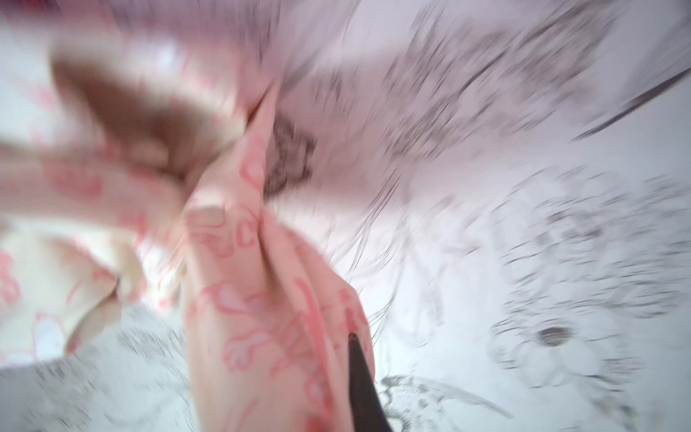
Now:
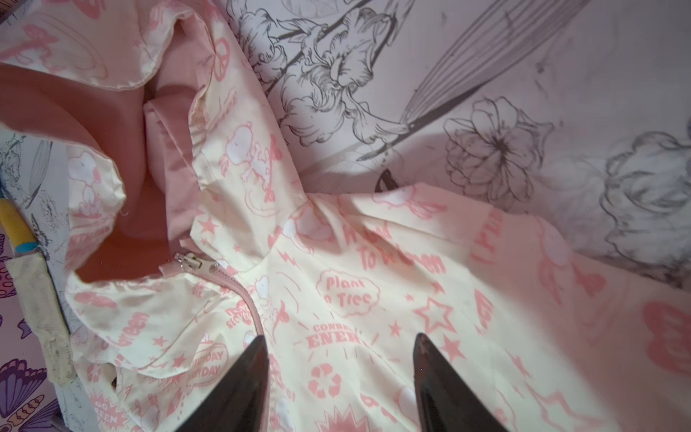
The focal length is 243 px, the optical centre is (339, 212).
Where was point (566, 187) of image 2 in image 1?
[372, 100]
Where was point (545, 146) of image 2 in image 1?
[357, 83]
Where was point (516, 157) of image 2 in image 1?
[346, 92]
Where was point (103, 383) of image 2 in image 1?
out of view
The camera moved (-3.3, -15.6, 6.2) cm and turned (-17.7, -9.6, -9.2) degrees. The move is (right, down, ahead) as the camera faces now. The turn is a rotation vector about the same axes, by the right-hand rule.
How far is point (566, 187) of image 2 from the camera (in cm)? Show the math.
In image 1: (372, 100)
Lens distortion: small, but non-square pixels can throw off triangulation
Depth ≈ 13.8 cm
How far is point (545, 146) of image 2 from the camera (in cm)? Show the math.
In image 1: (357, 83)
Lens distortion: small, but non-square pixels can throw off triangulation
Depth ≈ 13.8 cm
